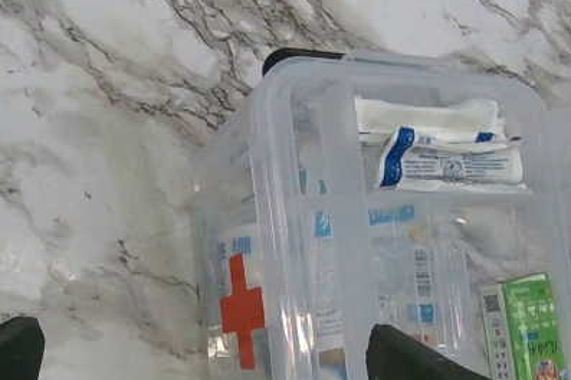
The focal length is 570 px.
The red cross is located 5.2 inches from the end effector's fingertips.
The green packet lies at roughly 10.4 inches from the camera.
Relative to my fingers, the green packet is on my right.
